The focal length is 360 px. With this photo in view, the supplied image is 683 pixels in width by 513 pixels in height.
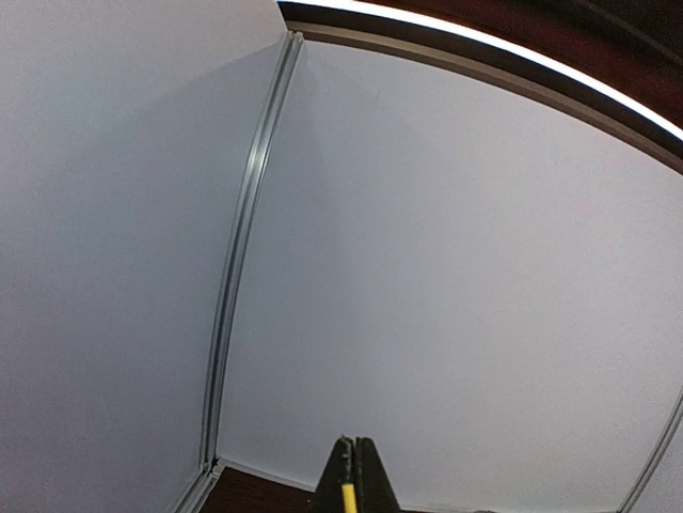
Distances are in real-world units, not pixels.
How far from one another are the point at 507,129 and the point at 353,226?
363 millimetres

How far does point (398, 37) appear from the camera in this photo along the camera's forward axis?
2.13m

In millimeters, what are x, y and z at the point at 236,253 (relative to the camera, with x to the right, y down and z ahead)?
(-217, -25, 659)

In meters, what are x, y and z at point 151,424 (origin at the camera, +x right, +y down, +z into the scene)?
(-0.298, 0.234, 0.445)

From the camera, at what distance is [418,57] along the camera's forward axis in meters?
2.11

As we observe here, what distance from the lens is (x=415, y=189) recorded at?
0.66m

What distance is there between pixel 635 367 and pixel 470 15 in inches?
79.36

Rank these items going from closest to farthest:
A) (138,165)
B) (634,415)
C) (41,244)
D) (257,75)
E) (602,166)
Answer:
(41,244), (138,165), (257,75), (602,166), (634,415)

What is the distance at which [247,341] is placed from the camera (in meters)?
0.70

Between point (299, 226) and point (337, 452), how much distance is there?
61.1 centimetres

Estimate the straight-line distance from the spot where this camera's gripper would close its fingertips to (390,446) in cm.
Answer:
70.8

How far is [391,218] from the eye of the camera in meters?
0.66

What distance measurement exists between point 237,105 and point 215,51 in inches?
4.98

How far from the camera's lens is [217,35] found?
370 mm

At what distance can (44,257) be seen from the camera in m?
0.21

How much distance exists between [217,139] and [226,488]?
674 mm

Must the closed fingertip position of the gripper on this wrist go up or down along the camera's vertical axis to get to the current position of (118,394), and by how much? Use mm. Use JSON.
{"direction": "down", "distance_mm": 101}

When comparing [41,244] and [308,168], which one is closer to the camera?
[41,244]

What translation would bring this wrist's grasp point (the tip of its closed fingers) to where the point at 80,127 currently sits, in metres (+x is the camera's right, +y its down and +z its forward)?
(-0.218, -0.165, 0.124)

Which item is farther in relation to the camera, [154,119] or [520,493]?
[520,493]

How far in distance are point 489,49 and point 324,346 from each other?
220.8 centimetres

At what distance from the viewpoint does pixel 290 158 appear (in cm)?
66.0

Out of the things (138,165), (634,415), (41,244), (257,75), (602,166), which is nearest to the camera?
(41,244)

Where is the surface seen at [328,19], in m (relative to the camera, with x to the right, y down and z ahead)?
(-0.156, -1.704, 2.079)

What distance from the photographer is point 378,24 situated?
200.9cm

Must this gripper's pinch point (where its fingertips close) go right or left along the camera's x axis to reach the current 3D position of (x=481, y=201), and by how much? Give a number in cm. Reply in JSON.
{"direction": "right", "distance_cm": 25.0}
